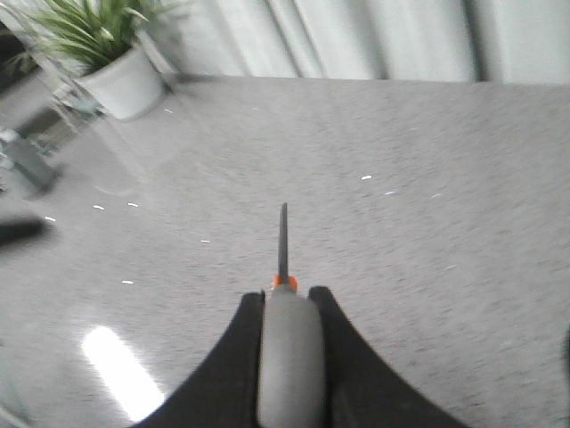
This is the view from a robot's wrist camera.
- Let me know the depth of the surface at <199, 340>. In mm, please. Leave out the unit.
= 457
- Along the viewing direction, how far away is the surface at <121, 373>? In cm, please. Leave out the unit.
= 47.0
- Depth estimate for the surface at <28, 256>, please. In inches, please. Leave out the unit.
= 30.0
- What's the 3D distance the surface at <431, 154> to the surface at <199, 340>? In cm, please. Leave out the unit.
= 33.5
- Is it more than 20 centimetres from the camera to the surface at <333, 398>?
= Nope
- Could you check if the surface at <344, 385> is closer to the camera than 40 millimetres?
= Nope
